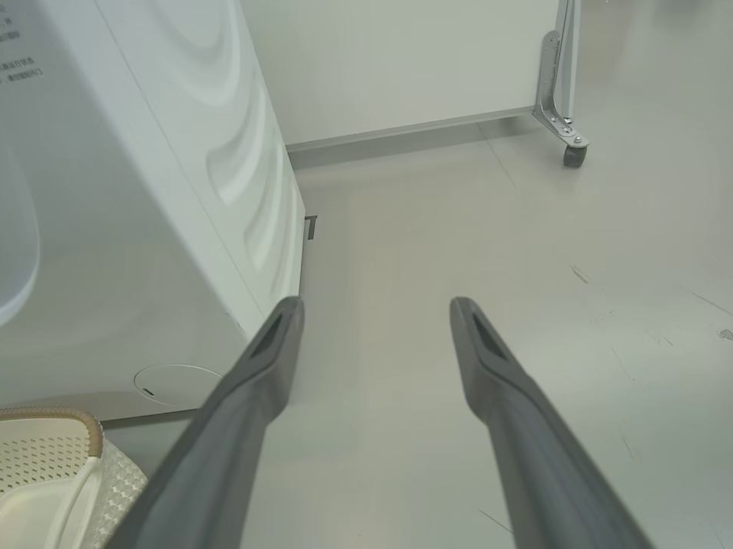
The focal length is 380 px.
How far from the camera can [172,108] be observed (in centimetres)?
31.2

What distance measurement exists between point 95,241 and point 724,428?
24.69 inches

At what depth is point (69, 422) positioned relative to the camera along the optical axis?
357 mm

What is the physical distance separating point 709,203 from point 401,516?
2.442ft

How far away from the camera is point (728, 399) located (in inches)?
15.99

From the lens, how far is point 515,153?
0.901 metres

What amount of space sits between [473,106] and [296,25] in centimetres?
41.6

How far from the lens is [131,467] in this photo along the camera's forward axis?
0.376 metres

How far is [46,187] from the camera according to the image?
25.0 centimetres

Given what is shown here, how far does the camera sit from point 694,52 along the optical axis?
1265 millimetres

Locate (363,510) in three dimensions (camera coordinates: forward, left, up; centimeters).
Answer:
(37.5, 0.3, -24.8)

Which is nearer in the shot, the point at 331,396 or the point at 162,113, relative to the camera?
the point at 162,113

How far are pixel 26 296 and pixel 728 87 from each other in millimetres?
1540

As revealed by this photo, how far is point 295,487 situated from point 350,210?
1.879 feet

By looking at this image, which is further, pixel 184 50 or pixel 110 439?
pixel 110 439

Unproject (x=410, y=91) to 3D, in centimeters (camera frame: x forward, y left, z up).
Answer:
(86.7, -9.6, 40.4)

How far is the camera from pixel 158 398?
435 mm

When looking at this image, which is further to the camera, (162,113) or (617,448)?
(617,448)

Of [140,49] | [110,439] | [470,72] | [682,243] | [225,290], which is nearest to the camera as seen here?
[140,49]

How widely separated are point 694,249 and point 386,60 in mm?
668

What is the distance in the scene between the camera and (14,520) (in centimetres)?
38.8

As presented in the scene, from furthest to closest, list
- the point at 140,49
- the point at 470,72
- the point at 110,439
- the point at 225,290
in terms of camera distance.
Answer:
the point at 470,72
the point at 110,439
the point at 225,290
the point at 140,49

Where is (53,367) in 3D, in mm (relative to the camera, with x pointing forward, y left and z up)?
(375, 327, -97)
